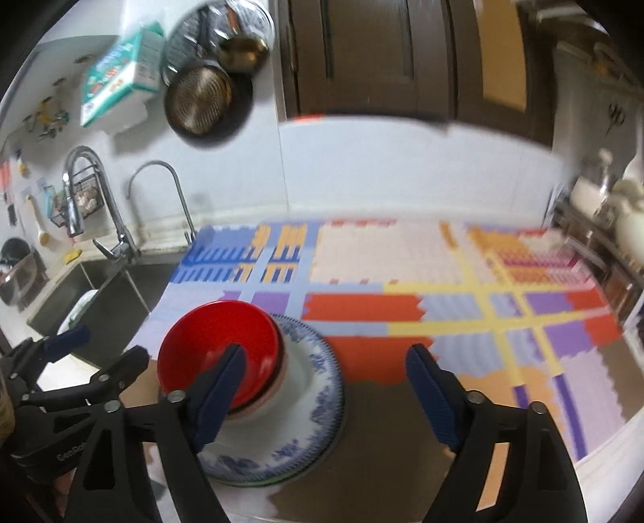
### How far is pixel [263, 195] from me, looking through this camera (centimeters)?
55.7 cm

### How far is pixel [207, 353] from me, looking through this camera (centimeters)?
23.6 cm

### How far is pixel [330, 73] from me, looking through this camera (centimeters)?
41.5 cm

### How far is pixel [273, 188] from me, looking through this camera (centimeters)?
54.5 cm

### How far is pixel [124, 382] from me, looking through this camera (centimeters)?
10.1 cm

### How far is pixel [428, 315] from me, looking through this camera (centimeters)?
34.0 cm

